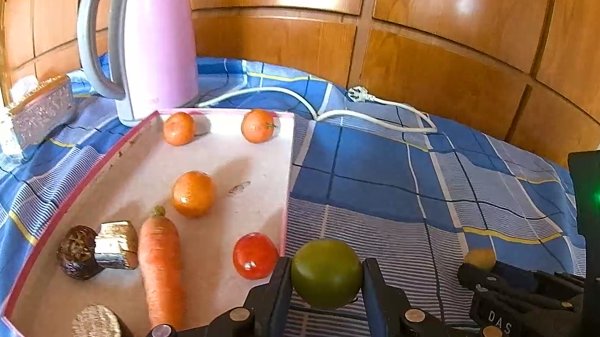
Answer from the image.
How broad is the green tomato at pixel (326,272)? I need it in centimetres. No need to be exact. Leave out the unit.
3
Checking: how far is the green tomato at pixel (326,272) from the carrot at pixel (158,242)? I need it in centimetres. No need to be exact. Leave out the unit.
11
Please identify which of the pink kettle at pixel (151,39) and the carrot at pixel (158,242) is nearest the camera.
carrot
